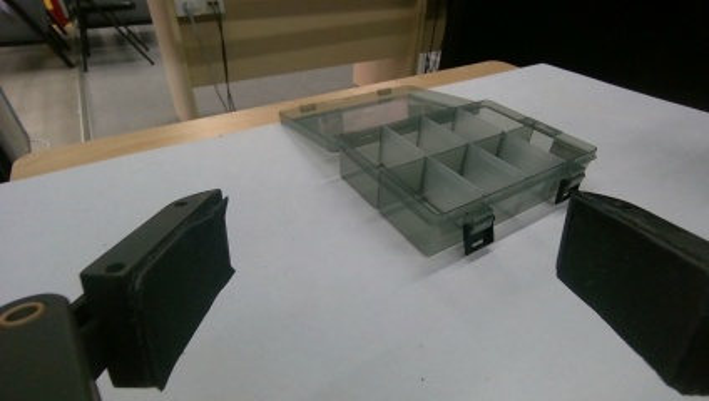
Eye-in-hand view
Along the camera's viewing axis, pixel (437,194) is 11.9 in out.
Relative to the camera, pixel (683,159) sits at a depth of 15.8 in.
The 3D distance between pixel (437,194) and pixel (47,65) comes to 137.2 in.
